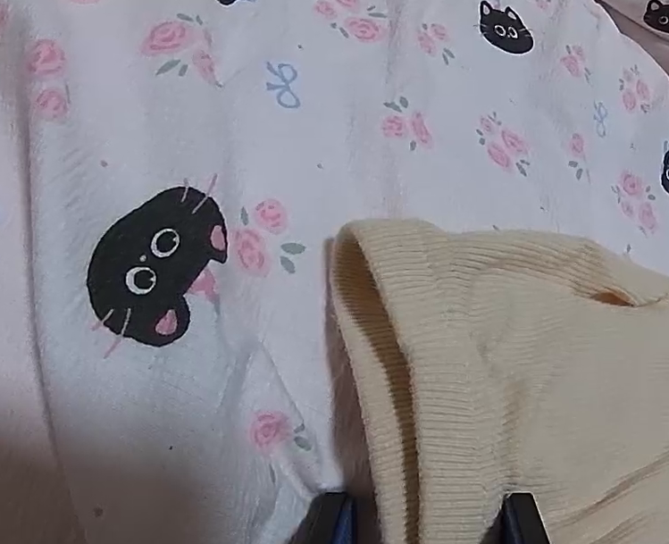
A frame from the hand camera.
Prompt: Tell me how far into the scene point (638, 517) sits, measured from the camera.
Response: 13.6cm

Prompt: Taking depth into account, what's the distance between point (322, 336) and point (314, 461)?
Response: 3.0cm

Prompt: I need to know which of point (256, 489) and point (322, 336) is farther from the camera.
Response: point (322, 336)

Prompt: Point (648, 72) and point (432, 498): which one is nearer to the camera?
Response: point (432, 498)

Prompt: What's the camera depth reading for point (314, 461)?
Response: 10.6cm

Prompt: Report the depth value at point (119, 273).
Response: 9.0cm

Prompt: If you measured straight from point (648, 72) to point (256, 489) with a ruler, what would you get?
Response: 30.2cm

